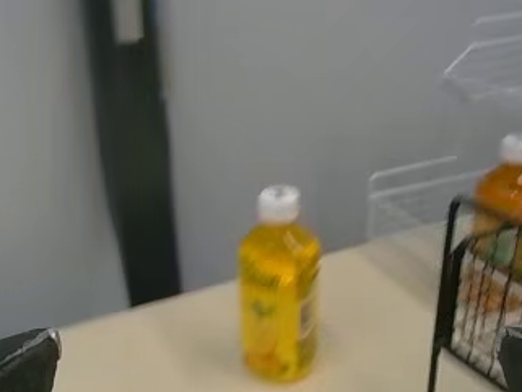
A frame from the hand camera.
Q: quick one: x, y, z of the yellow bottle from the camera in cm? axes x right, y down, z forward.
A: [4.0, -2.4, 46.8]
